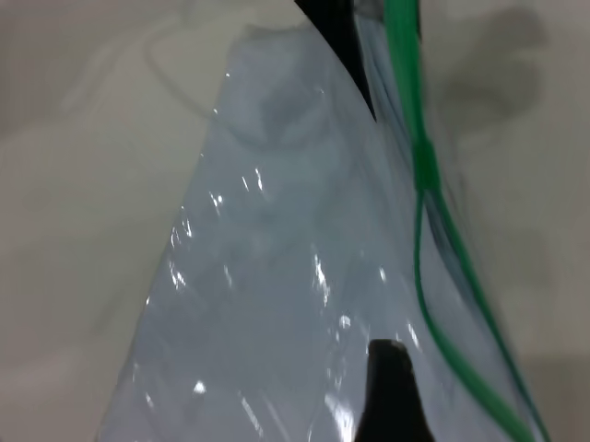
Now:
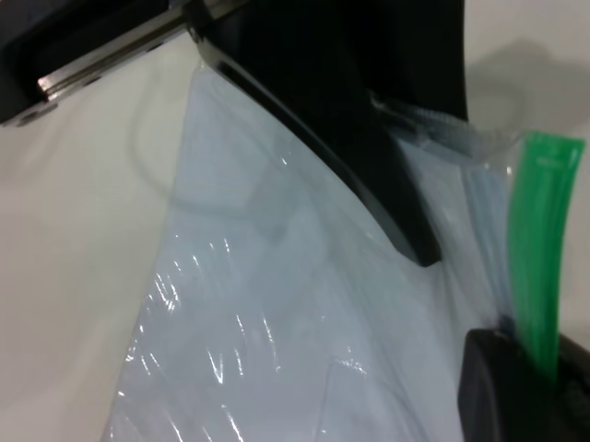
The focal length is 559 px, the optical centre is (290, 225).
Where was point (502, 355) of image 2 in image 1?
on the gripper
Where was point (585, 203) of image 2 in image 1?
out of view
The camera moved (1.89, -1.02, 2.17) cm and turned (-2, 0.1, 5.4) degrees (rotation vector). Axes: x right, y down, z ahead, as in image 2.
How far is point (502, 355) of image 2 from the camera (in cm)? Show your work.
Same point in image 1: it moves with the camera, so can't triangulate
Depth by eye: about 11.4 cm
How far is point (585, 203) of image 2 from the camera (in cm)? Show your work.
Same point in image 1: out of view, so can't triangulate
Depth by eye: about 23.4 cm
